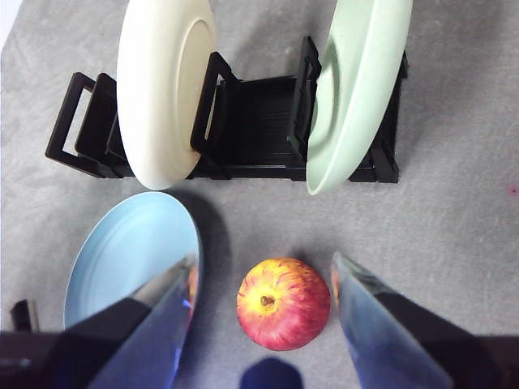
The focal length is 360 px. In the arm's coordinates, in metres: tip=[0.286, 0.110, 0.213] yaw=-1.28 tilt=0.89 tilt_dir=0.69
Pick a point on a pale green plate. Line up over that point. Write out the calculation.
Pale green plate: at (357, 90)
Where the gripper would land: (368, 318)
Offset right in the picture ≈ 0.035 m (measured in the arm's xy plane; from this camera angle, the point appears left of the landing spot)
Offset up in the picture ≈ 0.093 m
Picture right, in the arm's axes = (cos(yaw), sin(yaw)) = (cos(-1.28), sin(-1.28)) = (0.287, -0.958)
Picture up, in the arm's axes = (-sin(yaw), cos(yaw)) = (0.958, 0.287)
Move = offset right × picture right + offset up × picture up = 0.035 × (0.287, -0.958) + 0.093 × (0.958, 0.287) = (0.099, -0.007) m
Target = tip + move = (0.286, 0.110) + (0.099, -0.007) = (0.385, 0.103) m
Length of the move = √(0.099² + (-0.007)²) = 0.099 m
Lined up before moving (within 0.02 m)? 0.099 ≥ 0.02, so no
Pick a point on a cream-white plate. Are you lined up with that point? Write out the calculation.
Cream-white plate: at (163, 90)
Where the gripper would land: (368, 318)
Offset right in the picture ≈ -0.103 m
Offset up in the picture ≈ 0.147 m
Picture right, in the arm's axes = (cos(yaw), sin(yaw)) = (cos(-1.28), sin(-1.28)) = (0.287, -0.958)
Picture up, in the arm's axes = (-sin(yaw), cos(yaw)) = (0.958, 0.287)
Move = offset right × picture right + offset up × picture up = -0.103 × (0.287, -0.958) + 0.147 × (0.958, 0.287) = (0.111, 0.141) m
Target = tip + move = (0.286, 0.110) + (0.111, 0.141) = (0.397, 0.251) m
Length of the move = √(0.111² + 0.141²) = 0.179 m
Lined up (within 0.02 m)? 0.179 ≥ 0.02, so no
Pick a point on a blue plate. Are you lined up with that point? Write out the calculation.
Blue plate: at (130, 252)
Where the gripper would land: (368, 318)
Offset right in the picture ≈ -0.270 m
Offset up in the picture ≈ 0.083 m
Picture right, in the arm's axes = (cos(yaw), sin(yaw)) = (cos(-1.28), sin(-1.28)) = (0.287, -0.958)
Picture up, in the arm's axes = (-sin(yaw), cos(yaw)) = (0.958, 0.287)
Move = offset right × picture right + offset up × picture up = -0.270 × (0.287, -0.958) + 0.083 × (0.958, 0.287) = (0.002, 0.282) m
Target = tip + move = (0.286, 0.110) + (0.002, 0.282) = (0.288, 0.392) m
Length of the move = √(0.002² + 0.282²) = 0.282 m
Lined up (within 0.02 m)? 0.282 ≥ 0.02, so no
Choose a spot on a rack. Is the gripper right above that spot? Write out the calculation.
Rack: at (252, 130)
Where the gripper would land: (368, 318)
Offset right in the picture ≈ -0.104 m
Offset up in the picture ≈ 0.201 m
Picture right, in the arm's axes = (cos(yaw), sin(yaw)) = (cos(-1.28), sin(-1.28)) = (0.287, -0.958)
Picture up, in the arm's axes = (-sin(yaw), cos(yaw)) = (0.958, 0.287)
Move = offset right × picture right + offset up × picture up = -0.104 × (0.287, -0.958) + 0.201 × (0.958, 0.287) = (0.163, 0.157) m
Target = tip + move = (0.286, 0.110) + (0.163, 0.157) = (0.449, 0.267) m
Length of the move = √(0.163² + 0.157²) = 0.226 m
Lined up (within 0.02 m)? 0.226 ≥ 0.02, so no
